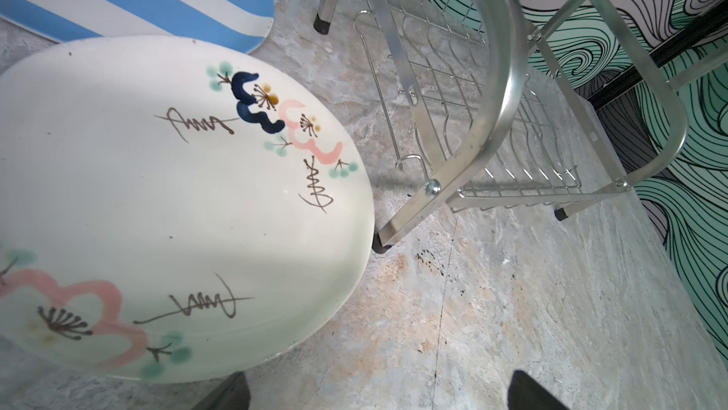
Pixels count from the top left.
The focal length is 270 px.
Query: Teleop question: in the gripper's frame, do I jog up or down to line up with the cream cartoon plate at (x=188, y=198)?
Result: up
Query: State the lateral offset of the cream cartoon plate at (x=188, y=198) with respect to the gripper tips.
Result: left by 11.0 centimeters
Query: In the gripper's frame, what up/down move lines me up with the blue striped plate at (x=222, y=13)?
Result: up by 13.6 centimeters
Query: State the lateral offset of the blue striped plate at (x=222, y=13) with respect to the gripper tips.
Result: left by 12.6 centimeters
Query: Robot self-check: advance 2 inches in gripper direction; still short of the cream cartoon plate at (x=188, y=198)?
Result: yes
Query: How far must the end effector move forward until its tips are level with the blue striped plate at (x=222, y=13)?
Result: 21.4 centimeters
